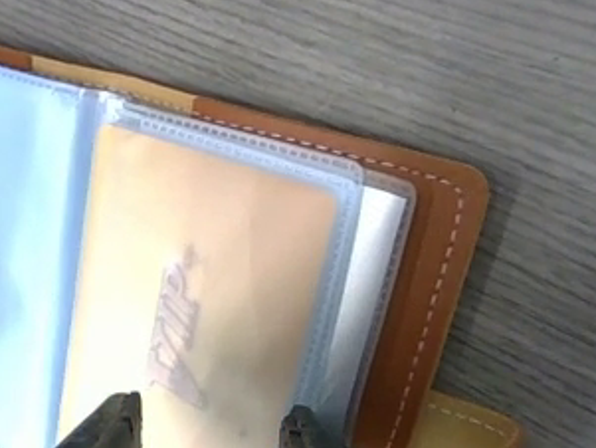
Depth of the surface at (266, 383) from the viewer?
around 15.0 cm

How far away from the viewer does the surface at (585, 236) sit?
around 12.9 cm

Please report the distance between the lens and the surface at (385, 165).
around 13.9 cm

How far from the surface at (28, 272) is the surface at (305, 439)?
around 8.9 cm

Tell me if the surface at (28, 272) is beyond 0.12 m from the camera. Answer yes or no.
yes

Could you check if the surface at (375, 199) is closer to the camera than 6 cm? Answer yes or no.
no

